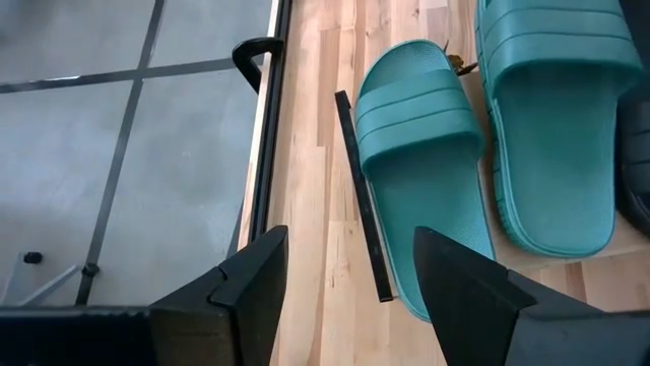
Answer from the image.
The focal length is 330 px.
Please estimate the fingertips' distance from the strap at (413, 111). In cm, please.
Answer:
19.4 centimetres
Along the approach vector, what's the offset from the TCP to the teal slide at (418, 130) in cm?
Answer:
16.6 centimetres
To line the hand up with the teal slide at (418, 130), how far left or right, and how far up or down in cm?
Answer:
right 6.3 centimetres, then up 0.7 centimetres
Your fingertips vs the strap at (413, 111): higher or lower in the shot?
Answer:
lower
